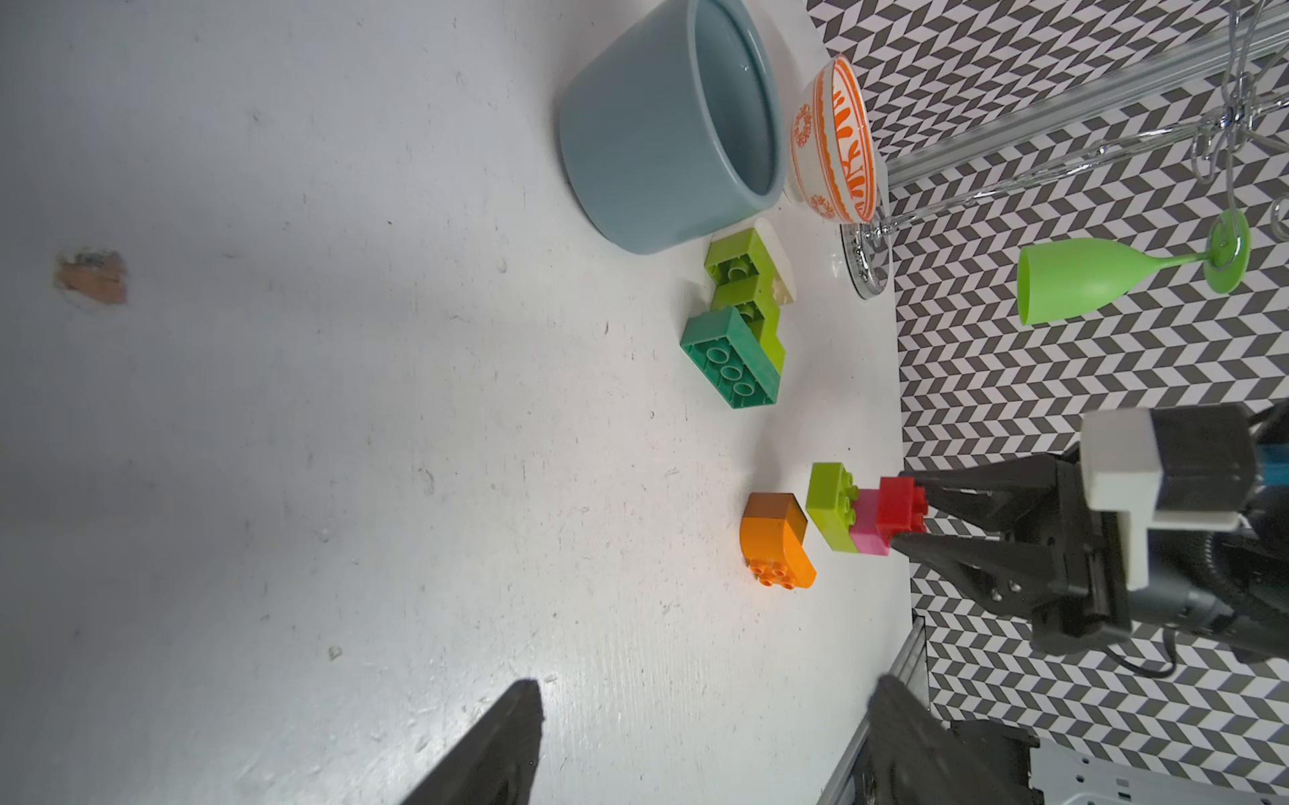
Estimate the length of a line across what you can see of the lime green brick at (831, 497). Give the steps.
Actual span ≈ 5.7 cm
Edges: (831, 548), (832, 462)
Apparent span = √((832 - 831)² + (548 - 462)²) = 86 px
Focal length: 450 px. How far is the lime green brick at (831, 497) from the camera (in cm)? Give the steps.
Depth = focal length × actual span / apparent span = 450 × 5.7 / 86 = 29.8 cm
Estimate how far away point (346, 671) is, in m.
0.124
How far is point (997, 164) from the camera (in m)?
0.701
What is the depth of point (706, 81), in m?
0.195
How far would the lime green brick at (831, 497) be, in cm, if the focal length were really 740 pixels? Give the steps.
Depth = focal length × actual span / apparent span = 740 × 5.7 / 86 = 49.0 cm
